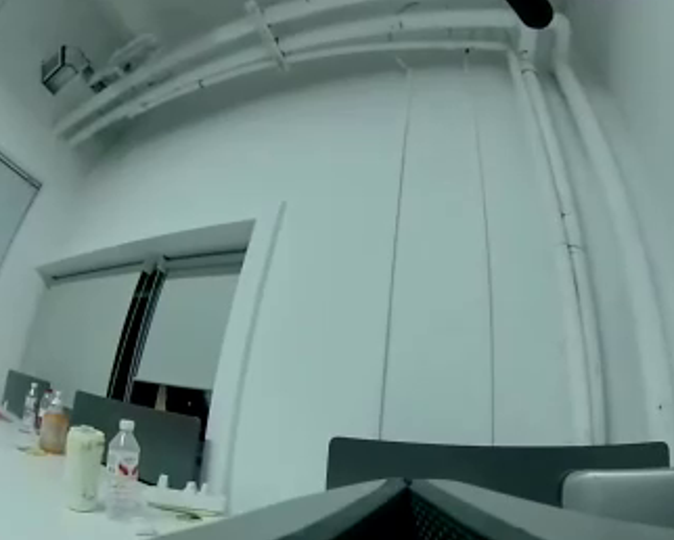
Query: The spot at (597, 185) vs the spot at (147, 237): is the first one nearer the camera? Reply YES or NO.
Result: YES
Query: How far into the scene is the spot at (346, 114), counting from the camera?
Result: 151 cm
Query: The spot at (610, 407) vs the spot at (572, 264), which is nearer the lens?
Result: the spot at (610, 407)
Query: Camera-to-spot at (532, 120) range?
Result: 104 cm
